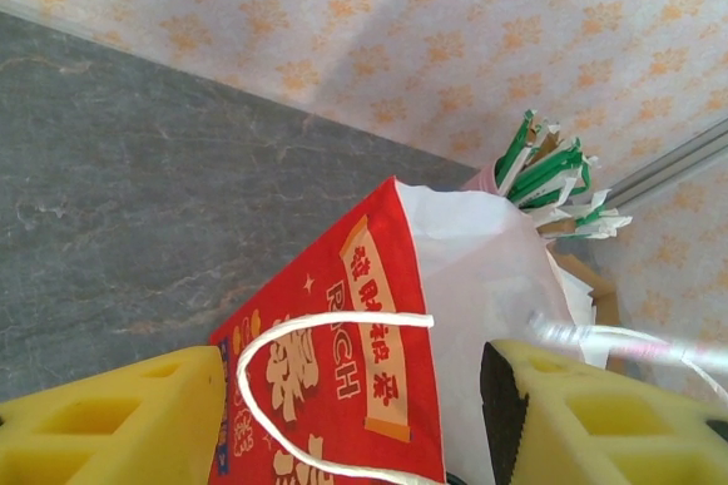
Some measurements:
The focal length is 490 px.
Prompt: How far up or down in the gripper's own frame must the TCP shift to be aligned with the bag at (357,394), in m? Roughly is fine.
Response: 0.12 meters down

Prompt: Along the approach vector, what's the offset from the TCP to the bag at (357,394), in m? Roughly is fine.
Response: approx. 0.10 meters

